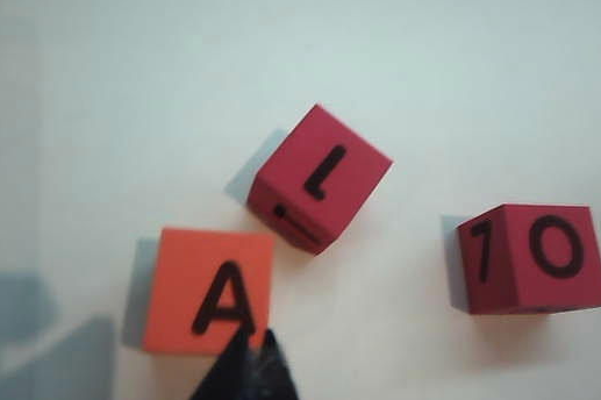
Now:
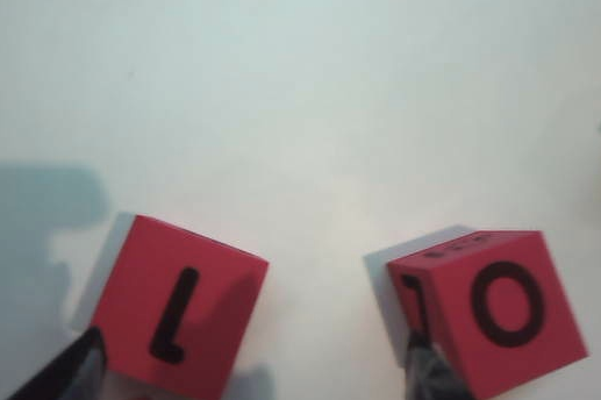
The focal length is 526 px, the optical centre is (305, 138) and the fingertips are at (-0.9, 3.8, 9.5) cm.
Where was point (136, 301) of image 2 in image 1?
[302, 154]
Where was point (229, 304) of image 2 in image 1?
[362, 176]
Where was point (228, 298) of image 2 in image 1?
[362, 172]
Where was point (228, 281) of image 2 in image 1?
[363, 163]
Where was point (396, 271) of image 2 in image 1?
[467, 227]
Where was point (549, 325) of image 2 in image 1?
[584, 271]
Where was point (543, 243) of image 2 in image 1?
[590, 215]
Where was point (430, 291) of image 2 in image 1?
[499, 222]
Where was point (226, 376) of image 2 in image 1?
[346, 222]
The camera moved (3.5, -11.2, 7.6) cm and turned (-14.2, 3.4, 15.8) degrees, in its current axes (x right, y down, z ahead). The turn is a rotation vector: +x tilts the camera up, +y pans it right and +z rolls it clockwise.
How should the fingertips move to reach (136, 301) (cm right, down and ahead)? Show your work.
Match in image 1: (302, 154)
Lens distortion: small
Without the rotation = (302, 154) rotated by (14.2, -3.4, -15.8) degrees = (257, 28)
Shift in y = 28 − 301 = -273 px
Pixels from centre = 28 − 138 = -110 px
Depth = (focal length × move down − pixels from centre × move ahead) ÷ shift = (526 × (-11.2) − (-110) × 7.6) ÷ (-273) = (-5891.2 − (-836)) ÷ (-273) = -5055.2 ÷ (-273) = 18.5 cm
Right of the camera = (x − centre x) × depth ÷ focal length = (136 − 305) × 18.5 ÷ 526 = -5.9 cm
Down from the camera = (y − centre y) × depth ÷ focal length = (301 − 138) × 18.5 ÷ 526 = 5.7 cm
Offset = (right, down, depth) − fingertips = (-5.9, 5.7, 18.5) − (-0.9, 3.8, 9.5) = (-5.0, 1.9, 9.0) cm
Would the fingertips close on that exact spot? no
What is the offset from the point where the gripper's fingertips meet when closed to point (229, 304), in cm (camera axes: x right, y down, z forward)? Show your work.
Match in image 1: (362, 176)
Lens distortion: small
Without the rotation = (362, 176) rotated by (14.2, -3.4, -15.8) degrees = (322, 33)
Shift in y = 33 − 304 = -271 px
Pixels from centre = 33 − 138 = -105 px
Depth = (focal length × move down − pixels from centre × move ahead) ÷ shift = (526 × (-11.2) − (-105) × 7.6) ÷ (-271) = (-5891.2 − (-798)) ÷ (-271) = -5093.2 ÷ (-271) = 18.8 cm
Right of the camera = (x − centre x) × depth ÷ focal length = (229 − 305) × 18.8 ÷ 526 = -2.7 cm
Down from the camera = (y − centre y) × depth ÷ focal length = (304 − 138) × 18.8 ÷ 526 = 5.9 cm
Offset = (right, down, depth) − fingertips = (-2.7, 5.9, 18.8) − (-0.9, 3.8, 9.5) = (-1.8, 2.1, 9.3) cm
Would the fingertips close on that exact spot? no
